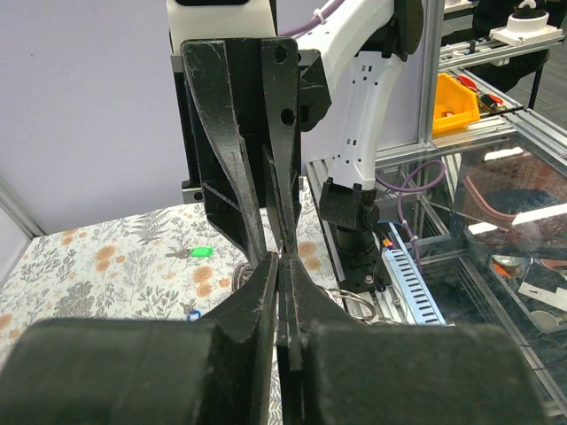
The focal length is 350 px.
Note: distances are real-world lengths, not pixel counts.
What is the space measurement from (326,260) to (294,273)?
51.8cm

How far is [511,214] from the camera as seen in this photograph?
0.63 m

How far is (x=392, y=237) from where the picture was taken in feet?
2.09

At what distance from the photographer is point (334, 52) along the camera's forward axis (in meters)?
0.35

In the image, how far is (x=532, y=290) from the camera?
1.654 feet

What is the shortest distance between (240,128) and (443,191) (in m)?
0.63

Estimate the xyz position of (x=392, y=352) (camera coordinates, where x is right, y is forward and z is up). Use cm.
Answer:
(1.0, 3.2, -1.3)

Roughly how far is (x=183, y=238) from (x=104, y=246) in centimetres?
19.4

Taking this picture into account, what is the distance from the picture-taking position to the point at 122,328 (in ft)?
0.11

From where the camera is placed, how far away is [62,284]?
70.8 centimetres

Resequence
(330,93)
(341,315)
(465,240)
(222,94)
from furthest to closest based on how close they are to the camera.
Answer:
(465,240) > (330,93) > (222,94) > (341,315)

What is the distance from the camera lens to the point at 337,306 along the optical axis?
0.09 m

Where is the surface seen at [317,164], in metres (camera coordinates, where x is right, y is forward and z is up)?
(0.080, 0.866, 0.132)

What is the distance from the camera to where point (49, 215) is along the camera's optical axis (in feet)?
2.89

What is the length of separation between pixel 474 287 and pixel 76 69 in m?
0.82

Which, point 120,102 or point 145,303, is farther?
point 120,102

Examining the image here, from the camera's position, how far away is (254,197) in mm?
165

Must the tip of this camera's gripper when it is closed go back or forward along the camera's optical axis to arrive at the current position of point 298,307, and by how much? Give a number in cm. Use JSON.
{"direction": "back", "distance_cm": 6.3}

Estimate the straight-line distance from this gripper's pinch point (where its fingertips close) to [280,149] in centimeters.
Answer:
5.7

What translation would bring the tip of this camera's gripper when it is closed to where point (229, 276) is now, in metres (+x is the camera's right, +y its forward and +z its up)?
(-0.101, 0.490, -0.092)

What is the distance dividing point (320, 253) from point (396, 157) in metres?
0.34

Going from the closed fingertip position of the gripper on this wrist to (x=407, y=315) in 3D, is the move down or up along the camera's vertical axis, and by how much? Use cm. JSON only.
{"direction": "down", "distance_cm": 12.9}

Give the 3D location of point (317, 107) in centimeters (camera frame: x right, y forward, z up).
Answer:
(2.9, 31.3, 10.0)

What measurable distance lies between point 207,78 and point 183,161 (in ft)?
2.27

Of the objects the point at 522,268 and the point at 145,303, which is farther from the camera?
the point at 145,303

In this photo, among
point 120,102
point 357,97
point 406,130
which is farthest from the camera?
point 406,130
